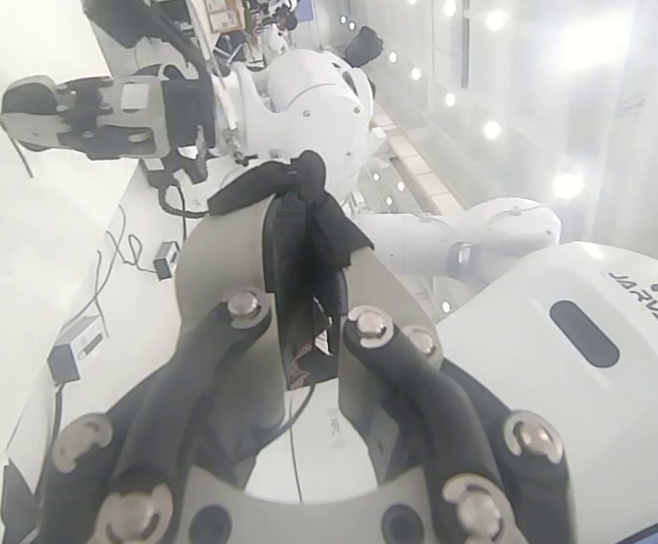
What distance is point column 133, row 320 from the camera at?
About 2182 millimeters
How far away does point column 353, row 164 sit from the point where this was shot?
About 413 millimeters
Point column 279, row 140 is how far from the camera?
About 364 millimeters
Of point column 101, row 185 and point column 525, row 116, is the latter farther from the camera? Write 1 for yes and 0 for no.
1
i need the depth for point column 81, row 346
About 1589 millimeters
